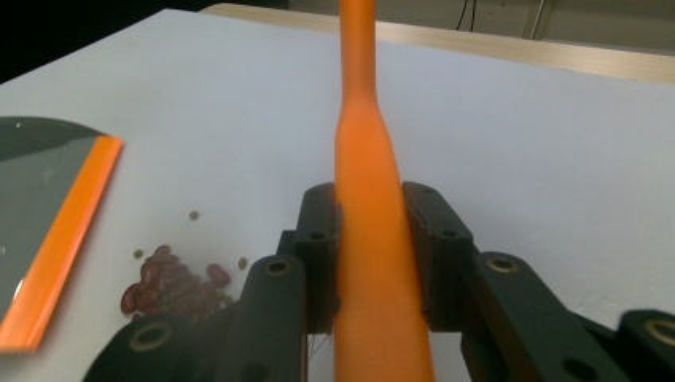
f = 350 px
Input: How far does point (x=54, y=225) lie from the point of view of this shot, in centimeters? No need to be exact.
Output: 22cm
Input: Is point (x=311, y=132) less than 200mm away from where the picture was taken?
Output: no
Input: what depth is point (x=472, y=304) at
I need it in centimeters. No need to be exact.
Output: 7cm
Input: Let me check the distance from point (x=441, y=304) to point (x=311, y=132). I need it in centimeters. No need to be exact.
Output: 21cm
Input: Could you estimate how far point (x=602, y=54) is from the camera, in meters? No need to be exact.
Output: 0.35m
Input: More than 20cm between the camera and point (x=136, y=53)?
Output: yes
